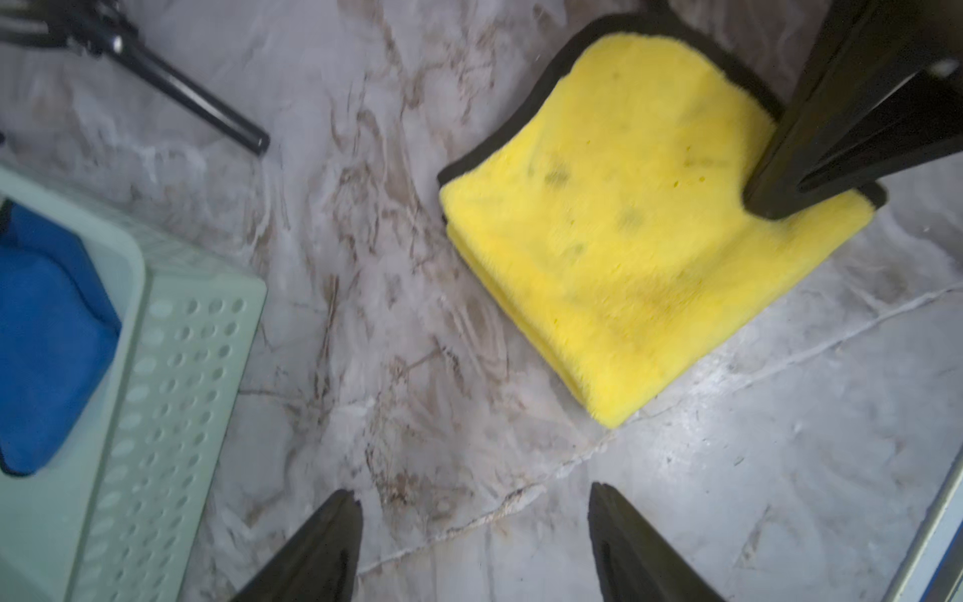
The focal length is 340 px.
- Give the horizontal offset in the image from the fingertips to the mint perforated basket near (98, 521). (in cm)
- 19.3 centimetres left
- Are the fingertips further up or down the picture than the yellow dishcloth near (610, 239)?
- down
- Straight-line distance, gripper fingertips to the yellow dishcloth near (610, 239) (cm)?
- 12.7 centimetres
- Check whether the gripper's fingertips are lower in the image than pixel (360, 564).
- no
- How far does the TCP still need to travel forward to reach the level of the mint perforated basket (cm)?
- 4.5 centimetres
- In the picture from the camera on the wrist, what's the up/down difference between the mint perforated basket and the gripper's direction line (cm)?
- 7.9 centimetres down
